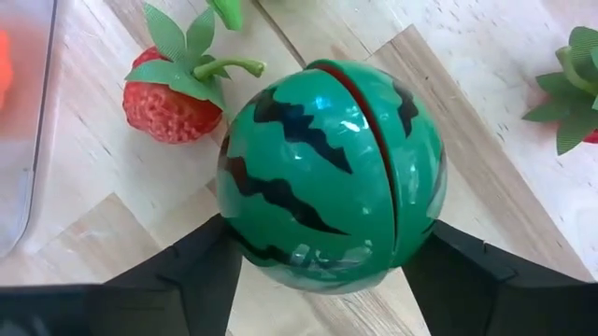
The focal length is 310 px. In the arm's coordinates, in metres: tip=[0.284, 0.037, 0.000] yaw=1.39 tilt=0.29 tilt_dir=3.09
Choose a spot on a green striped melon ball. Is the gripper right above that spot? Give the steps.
Green striped melon ball: pixel (322, 168)
Spot straight below the gripper: (327, 216)
Offset right in the image ≈ -0.004 m
Offset up in the image ≈ 0.022 m
Image right, in the arm's axes = (cos(yaw), sin(yaw)) = (cos(1.39), sin(1.39)) = (0.180, 0.984)
Image up, in the arm's axes = (-sin(yaw), cos(yaw)) = (-0.984, 0.180)
Move = offset right · image right + offset up · image up = -0.004 · (0.180, 0.984) + 0.022 · (-0.984, 0.180) = (-0.022, 0.000) m
New position = tip + move = (0.284, 0.037) + (-0.022, 0.000) = (0.262, 0.037) m
Distance to move = √((-0.022)² + 0.000²) = 0.022 m
Lined up (within 0.02 m)? 0.022 ≥ 0.02, so no
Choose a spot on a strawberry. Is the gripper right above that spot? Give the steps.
Strawberry: pixel (163, 104)
Spot straight below the gripper: (327, 216)
Offset right in the image ≈ -0.050 m
Offset up in the image ≈ 0.038 m
Image right, in the arm's axes = (cos(yaw), sin(yaw)) = (cos(1.39), sin(1.39)) = (0.180, 0.984)
Image up, in the arm's axes = (-sin(yaw), cos(yaw)) = (-0.984, 0.180)
Move = offset right · image right + offset up · image up = -0.050 · (0.180, 0.984) + 0.038 · (-0.984, 0.180) = (-0.046, -0.042) m
New position = tip + move = (0.284, 0.037) + (-0.046, -0.042) = (0.238, -0.005) m
Distance to move = √((-0.046)² + (-0.042)²) = 0.062 m
Lined up (within 0.02 m)? 0.062 ≥ 0.02, so no
